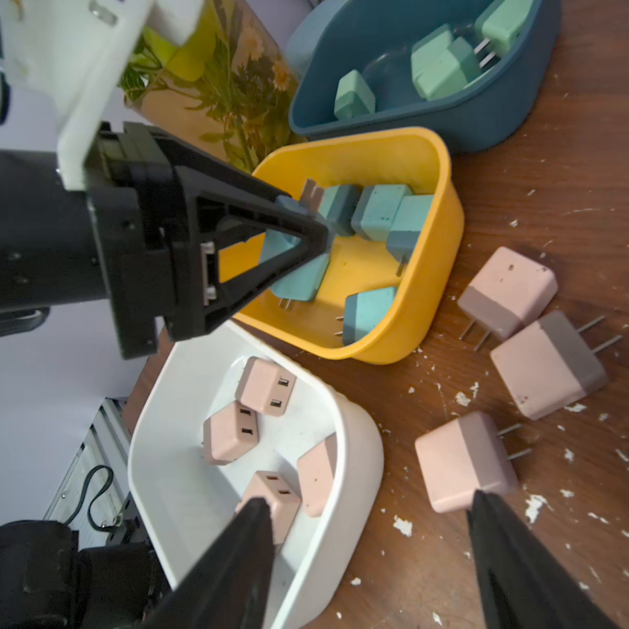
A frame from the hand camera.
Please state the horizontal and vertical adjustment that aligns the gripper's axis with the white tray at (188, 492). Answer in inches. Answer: Left by 6.4 inches, then down by 7.8 inches.
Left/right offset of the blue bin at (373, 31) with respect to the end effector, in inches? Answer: Right by 0.4 inches.
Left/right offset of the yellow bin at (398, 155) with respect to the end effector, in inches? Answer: Right by 1.1 inches.
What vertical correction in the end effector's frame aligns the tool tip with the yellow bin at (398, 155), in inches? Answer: Up by 2.7 inches.
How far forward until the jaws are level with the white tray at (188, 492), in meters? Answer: 0.163 meters.
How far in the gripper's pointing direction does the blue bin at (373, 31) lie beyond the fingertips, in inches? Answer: 16.2 inches.
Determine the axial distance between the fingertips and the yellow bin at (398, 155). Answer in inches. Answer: 9.3 inches.
